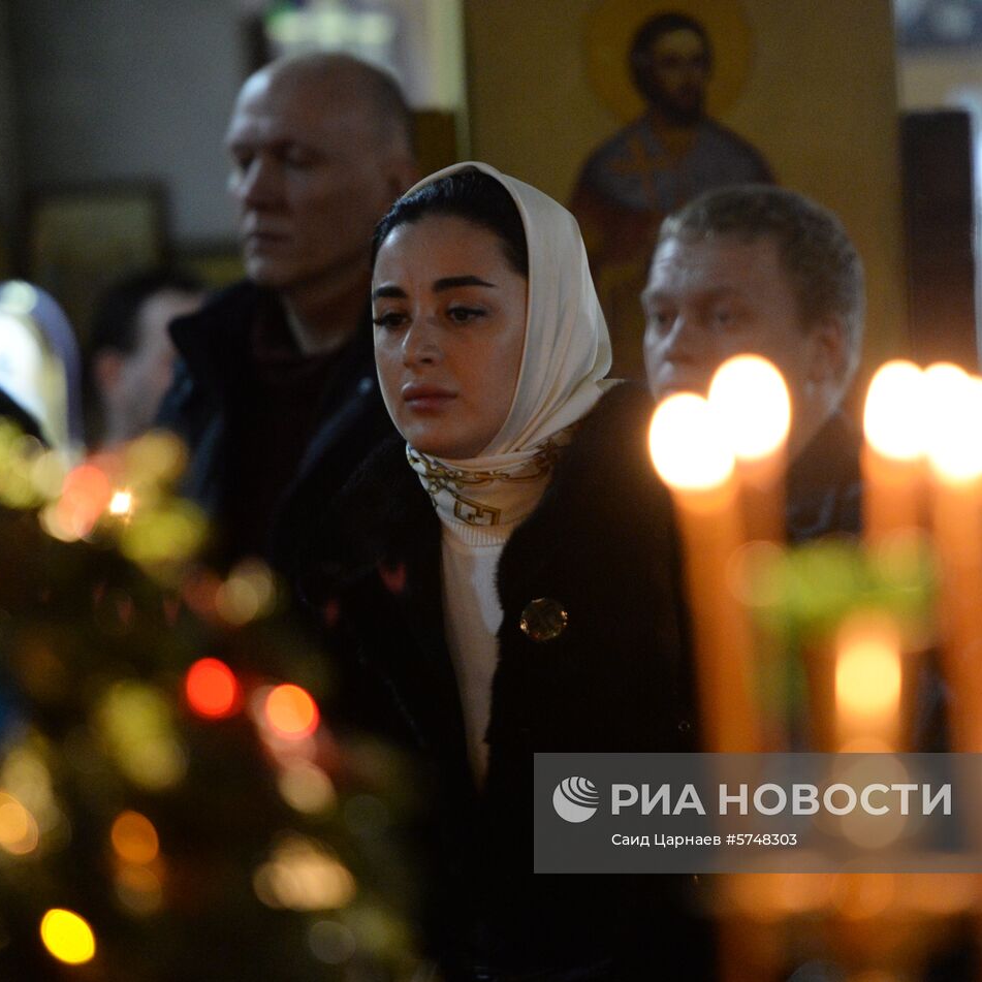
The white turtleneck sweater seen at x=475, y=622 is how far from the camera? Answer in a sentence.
The estimated depth of the white turtleneck sweater seen at x=475, y=622 from the camera is 1.81 m.
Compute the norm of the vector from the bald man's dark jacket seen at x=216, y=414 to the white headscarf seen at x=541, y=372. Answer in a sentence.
The 3D distance between the bald man's dark jacket seen at x=216, y=414 and the white headscarf seen at x=541, y=372 comes to 0.75 m.
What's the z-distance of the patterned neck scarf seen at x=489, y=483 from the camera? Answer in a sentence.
Looking through the camera, the patterned neck scarf seen at x=489, y=483 is about 1.78 m away.
